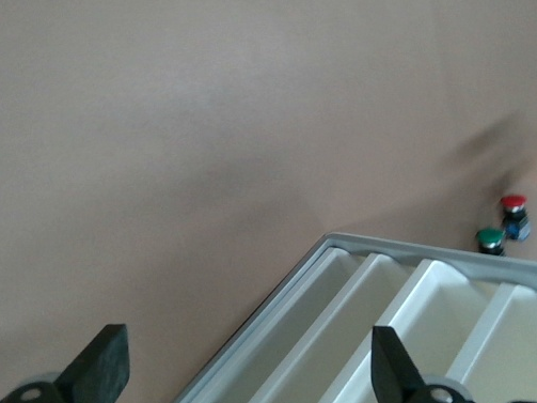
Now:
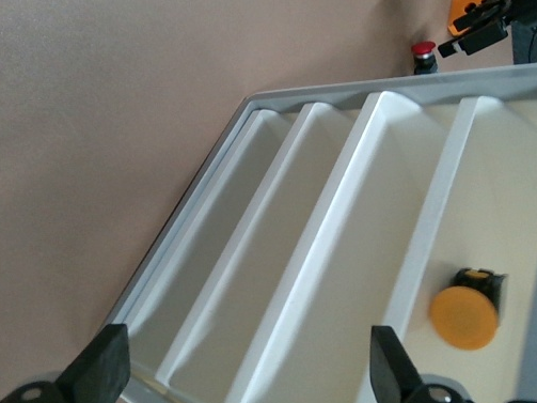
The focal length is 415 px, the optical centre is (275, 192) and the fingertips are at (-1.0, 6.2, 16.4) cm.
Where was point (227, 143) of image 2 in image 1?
[302, 271]
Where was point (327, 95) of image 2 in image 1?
[390, 250]
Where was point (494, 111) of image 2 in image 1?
[531, 300]
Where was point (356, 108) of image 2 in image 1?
[413, 266]
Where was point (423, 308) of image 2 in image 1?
out of view
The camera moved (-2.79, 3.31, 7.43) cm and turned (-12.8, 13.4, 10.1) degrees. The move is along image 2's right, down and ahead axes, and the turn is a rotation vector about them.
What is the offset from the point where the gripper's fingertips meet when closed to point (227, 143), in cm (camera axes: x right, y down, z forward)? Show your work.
Match in image 1: (302, 271)
Lens distortion: small
Without the rotation = (302, 271) rotated by (12.8, -13.4, -10.1) degrees = (210, 180)
Parallax in y = 180 - 143 = 37 px
Pixels from centre = 180 - 192 = -12 px
Depth = (focal length * move down - pixels from centre * move ahead) / parallax = (415 * 3.31 - (-12) * 7.43) / 37 = (1373.65 - (-89.16)) / 37 = 1462.81 / 37 = 39.5 cm
Right of the camera = (x - centre x) * depth / focal length = (227 - 275) * 39.5 / 415 = -4.6 cm
Down from the camera = (y - centre y) * depth / focal length = (143 - 192) * 39.5 / 415 = -4.7 cm
Offset = (right, down, depth) - fingertips = (-4.6, -4.7, 39.5) - (-1.0, 6.2, 16.4) = (-3.6, -10.9, 23.1) cm
Between the fingers? no
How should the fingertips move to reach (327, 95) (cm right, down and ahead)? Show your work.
Match in image 1: (390, 250)
Lens distortion: small
Without the rotation = (390, 250) rotated by (12.8, -13.4, -10.1) degrees = (290, 145)
Parallax in y = 145 - 95 = 50 px
Pixels from centre = 145 - 192 = -47 px
Depth = (focal length * move down - pixels from centre * move ahead) / parallax = (415 * 3.31 - (-47) * 7.43) / 50 = (1373.65 - (-349.21)) / 50 = 1722.86 / 50 = 34.5 cm
Right of the camera = (x - centre x) * depth / focal length = (327 - 275) * 34.5 / 415 = 4.3 cm
Down from the camera = (y - centre y) * depth / focal length = (95 - 192) * 34.5 / 415 = -8.1 cm
Offset = (right, down, depth) - fingertips = (4.3, -8.1, 34.5) - (-1.0, 6.2, 16.4) = (5.3, -14.3, 18.1) cm
Between the fingers? no
